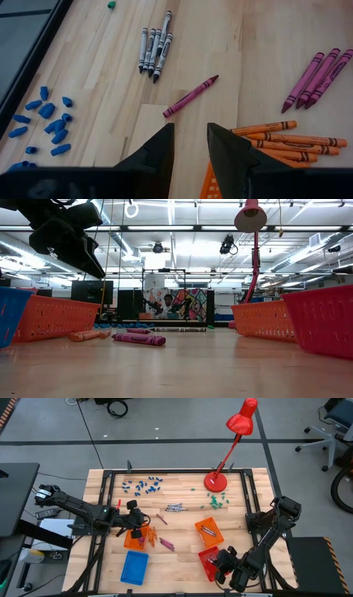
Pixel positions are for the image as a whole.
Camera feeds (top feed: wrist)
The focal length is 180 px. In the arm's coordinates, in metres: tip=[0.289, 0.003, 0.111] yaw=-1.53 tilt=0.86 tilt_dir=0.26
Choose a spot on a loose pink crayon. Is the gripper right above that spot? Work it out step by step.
Loose pink crayon: at (190, 96)
Spot straight below the gripper: (210, 161)
Error right in the image ≈ -0.020 m
Error up in the image ≈ 0.084 m
Image right, in the arm's axes = (cos(yaw), sin(yaw)) = (cos(-1.53), sin(-1.53)) = (0.041, -0.999)
Image up, in the arm's axes = (-sin(yaw), cos(yaw)) = (0.999, 0.041)
Move = error right · image right + error up · image up = -0.020 · (0.041, -0.999) + 0.084 · (0.999, 0.041) = (0.083, 0.023) m
Target = tip + move = (0.289, 0.003) + (0.083, 0.023) = (0.372, 0.026) m
Length of the move = √(0.083² + 0.023²) = 0.086 m
Lined up (within 0.02 m)? 0.086 ≥ 0.02, so no
